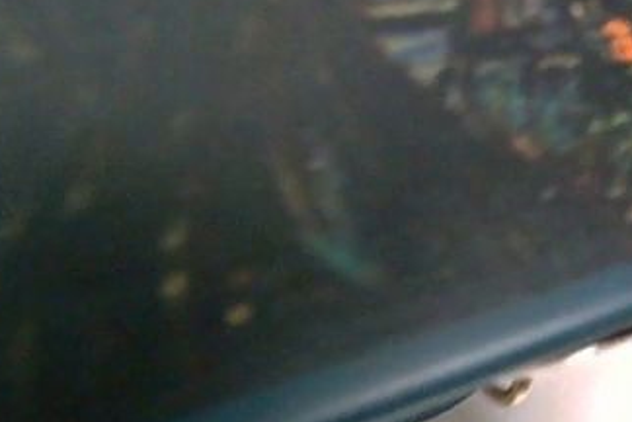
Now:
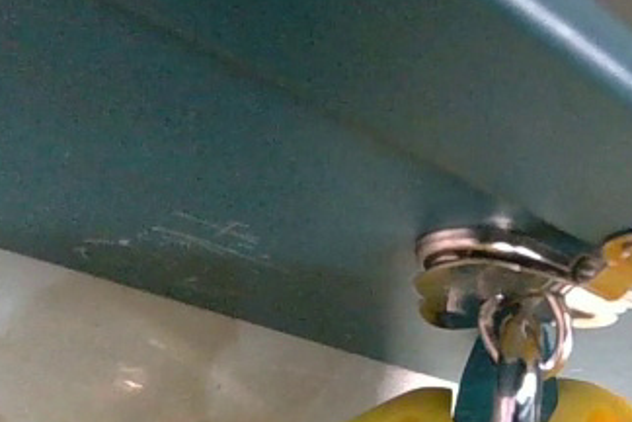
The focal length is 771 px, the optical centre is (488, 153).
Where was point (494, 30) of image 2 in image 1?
out of view
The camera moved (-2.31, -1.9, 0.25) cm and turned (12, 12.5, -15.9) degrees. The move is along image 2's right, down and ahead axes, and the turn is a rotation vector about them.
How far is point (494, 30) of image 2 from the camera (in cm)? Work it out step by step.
Same point in image 1: out of view, so can't triangulate
Estimated depth ≈ 4.5 cm
